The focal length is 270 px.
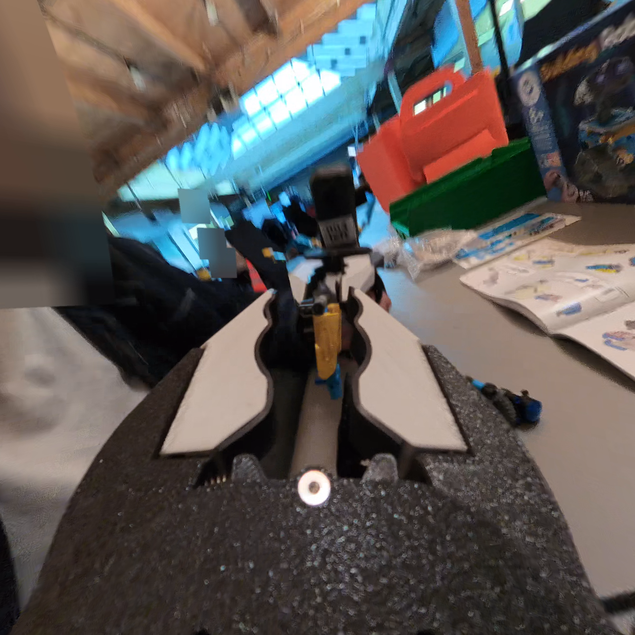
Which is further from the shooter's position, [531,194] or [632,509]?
[531,194]

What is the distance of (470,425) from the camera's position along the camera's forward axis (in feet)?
0.22

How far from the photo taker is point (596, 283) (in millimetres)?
253

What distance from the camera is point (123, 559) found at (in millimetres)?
43

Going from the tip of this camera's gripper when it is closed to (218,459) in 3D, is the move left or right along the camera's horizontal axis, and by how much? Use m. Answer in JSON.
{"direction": "left", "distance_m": 0.022}

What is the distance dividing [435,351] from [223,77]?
5689mm

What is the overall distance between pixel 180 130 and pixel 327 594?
5916 mm

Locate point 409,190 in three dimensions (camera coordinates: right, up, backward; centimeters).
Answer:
(26.2, 35.9, -75.6)

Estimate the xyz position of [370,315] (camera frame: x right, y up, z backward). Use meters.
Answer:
(0.022, 0.001, -0.109)

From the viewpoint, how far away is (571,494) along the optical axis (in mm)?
155

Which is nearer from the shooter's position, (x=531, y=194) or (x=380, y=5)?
(x=531, y=194)

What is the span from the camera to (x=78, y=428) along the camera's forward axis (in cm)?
26.8

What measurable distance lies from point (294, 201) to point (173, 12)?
2.51 m

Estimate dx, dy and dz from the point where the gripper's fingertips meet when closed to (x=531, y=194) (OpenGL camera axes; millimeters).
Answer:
(426, 229, -378)

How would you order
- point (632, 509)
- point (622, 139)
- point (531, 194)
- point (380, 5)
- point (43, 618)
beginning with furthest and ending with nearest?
point (380, 5) > point (531, 194) > point (622, 139) > point (632, 509) > point (43, 618)

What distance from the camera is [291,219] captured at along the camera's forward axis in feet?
10.92

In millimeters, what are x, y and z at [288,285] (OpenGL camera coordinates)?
(-142, 155, -1310)

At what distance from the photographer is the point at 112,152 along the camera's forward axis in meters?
4.59

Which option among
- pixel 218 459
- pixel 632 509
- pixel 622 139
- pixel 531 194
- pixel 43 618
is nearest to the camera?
pixel 43 618

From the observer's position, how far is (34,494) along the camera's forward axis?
220mm

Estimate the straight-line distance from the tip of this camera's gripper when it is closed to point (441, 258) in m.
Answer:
0.39

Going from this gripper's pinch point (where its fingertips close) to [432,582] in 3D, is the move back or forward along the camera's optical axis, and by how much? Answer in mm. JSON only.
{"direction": "back", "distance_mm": 112}

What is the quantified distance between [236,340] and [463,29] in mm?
5827

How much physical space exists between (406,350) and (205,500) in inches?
2.77

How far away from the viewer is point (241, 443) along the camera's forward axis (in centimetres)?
6.6

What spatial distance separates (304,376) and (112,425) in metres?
0.23

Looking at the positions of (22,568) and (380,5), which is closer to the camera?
(22,568)
